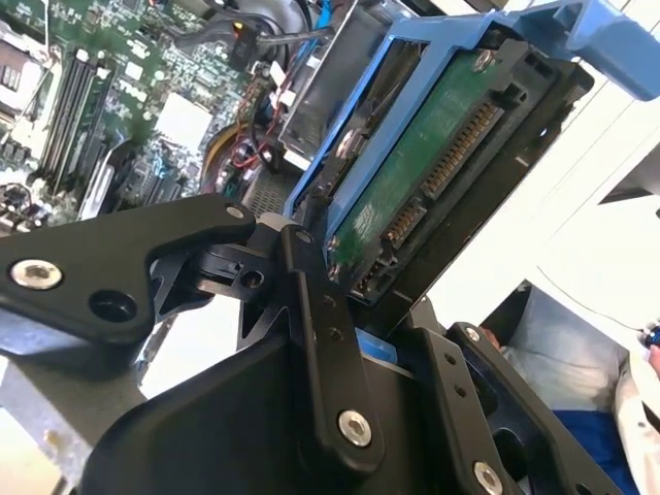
In terms of distance from the camera, by what margin does point (303, 163) exceed point (301, 327)?
1. 15.1 centimeters 2. 21.9 centimeters
2.
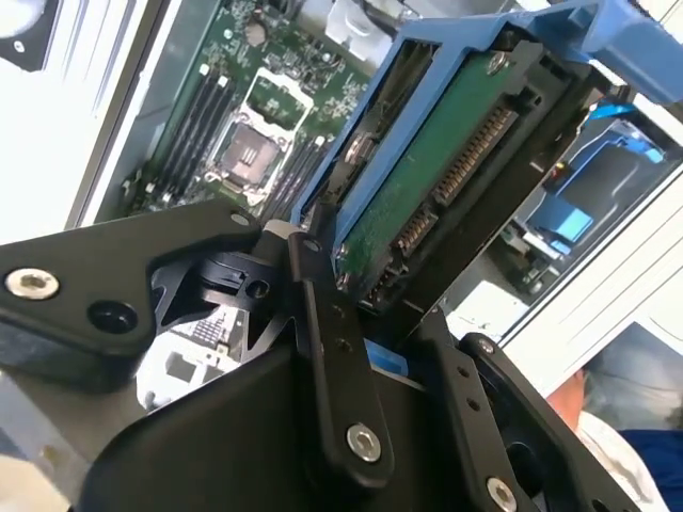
In terms of distance from the camera, by what margin does point (424, 163) exceed point (605, 35)?
1. 3.8 centimeters 2. 7.8 centimeters
1.
